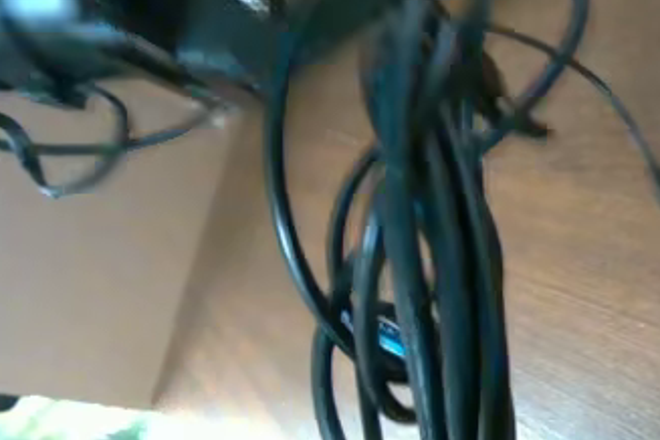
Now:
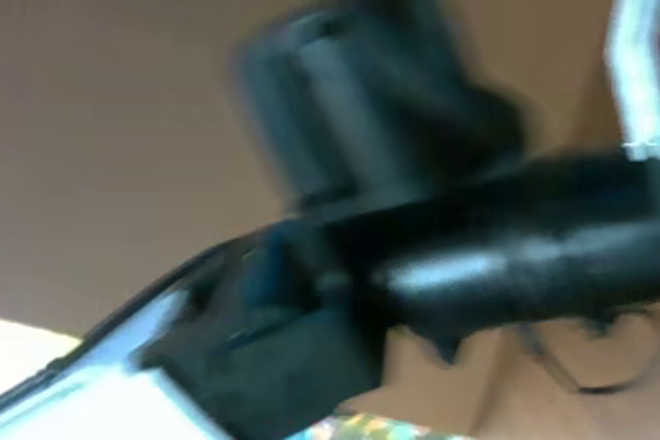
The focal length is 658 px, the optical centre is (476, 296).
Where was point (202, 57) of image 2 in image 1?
out of view
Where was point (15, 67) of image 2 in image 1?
out of view
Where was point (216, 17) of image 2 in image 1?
out of view
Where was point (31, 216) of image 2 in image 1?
out of view
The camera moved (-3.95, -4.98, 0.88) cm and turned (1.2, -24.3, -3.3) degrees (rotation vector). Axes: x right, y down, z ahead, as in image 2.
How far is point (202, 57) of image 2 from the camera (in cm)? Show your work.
Match in image 1: out of view, so can't triangulate
Estimated depth ≈ 77.8 cm
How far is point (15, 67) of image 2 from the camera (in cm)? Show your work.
Match in image 1: out of view, so can't triangulate
Estimated depth ≈ 74.3 cm
